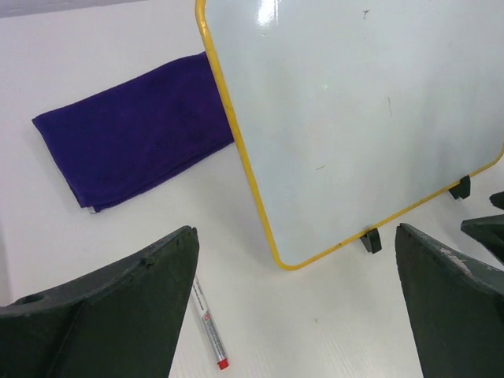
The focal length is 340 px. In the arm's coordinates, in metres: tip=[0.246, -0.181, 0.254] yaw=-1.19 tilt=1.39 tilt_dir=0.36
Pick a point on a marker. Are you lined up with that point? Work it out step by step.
Marker: at (216, 342)
Going straight down, the gripper lands at: (265, 319)
Error right in the picture ≈ -0.048 m
Error up in the picture ≈ -0.025 m
Picture right, in the arm's axes = (cos(yaw), sin(yaw)) = (cos(-1.19), sin(-1.19)) = (0.372, -0.928)
Picture up, in the arm's axes = (-sin(yaw), cos(yaw)) = (0.928, 0.372)
Move = error right * picture right + error up * picture up = -0.048 * (0.372, -0.928) + (-0.025) * (0.928, 0.372) = (-0.041, 0.035) m
New position = tip + move = (0.246, -0.181) + (-0.041, 0.035) = (0.205, -0.146) m
Length of the move = sqrt((-0.041)^2 + 0.035^2) = 0.054 m
Lined up (within 0.02 m)? 0.054 >= 0.02, so no
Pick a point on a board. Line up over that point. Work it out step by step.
Board: at (367, 84)
Going straight down, the gripper lands at: (265, 319)
Error right in the picture ≈ 0.076 m
Error up in the picture ≈ 0.182 m
Picture right, in the arm's axes = (cos(yaw), sin(yaw)) = (cos(-1.19), sin(-1.19)) = (0.372, -0.928)
Picture up, in the arm's axes = (-sin(yaw), cos(yaw)) = (0.928, 0.372)
Move = error right * picture right + error up * picture up = 0.076 * (0.372, -0.928) + 0.182 * (0.928, 0.372) = (0.197, -0.003) m
New position = tip + move = (0.246, -0.181) + (0.197, -0.003) = (0.443, -0.184) m
Length of the move = sqrt(0.197^2 + (-0.003)^2) = 0.197 m
Lined up already (within 0.02 m)? 0.197 >= 0.02, so no
